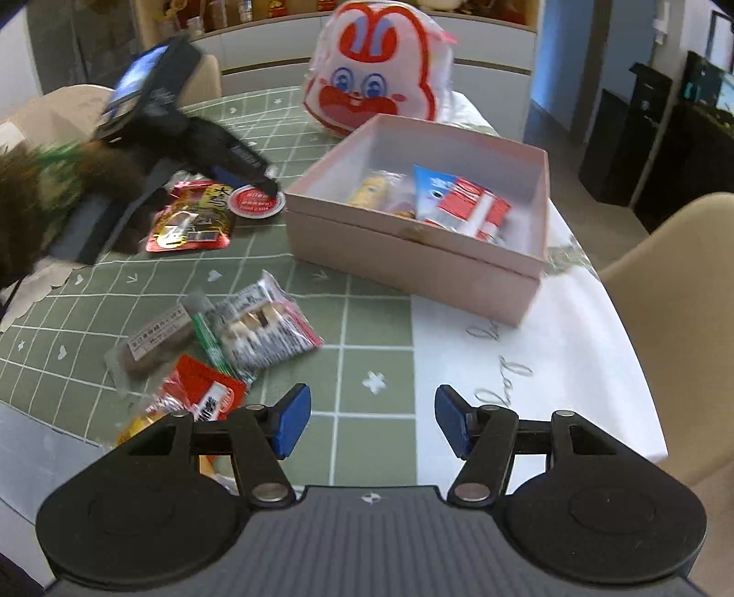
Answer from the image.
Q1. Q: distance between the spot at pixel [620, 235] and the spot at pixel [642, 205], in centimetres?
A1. ~45.4 centimetres

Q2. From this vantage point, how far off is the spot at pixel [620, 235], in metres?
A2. ~1.618 metres

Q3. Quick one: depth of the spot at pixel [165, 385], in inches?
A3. ~8.3 inches

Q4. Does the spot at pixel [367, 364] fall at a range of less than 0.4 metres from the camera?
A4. Yes

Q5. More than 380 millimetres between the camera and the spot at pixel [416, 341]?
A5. No

